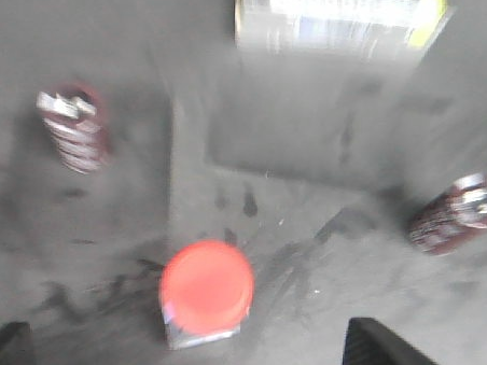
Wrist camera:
So is the maroon capacitor at <472, 208> left of the fingers, or right of them?

Right

Give the along-axis distance from the fingertip plane to the maroon capacitor at <472, 208>.

Approximately 0.152m

